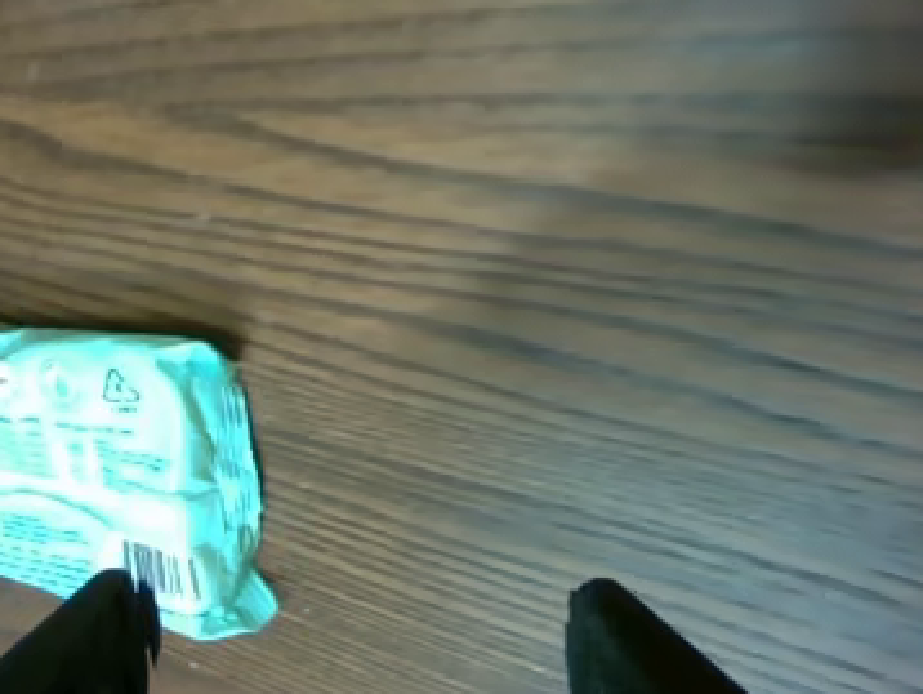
6 cm forward along the gripper axis — would that still leave it short of the teal packet at <65, 470>?
=> Yes
In this wrist-cam shot, is the teal packet at <65, 470> on the left or the right side of the fingers?
=> left
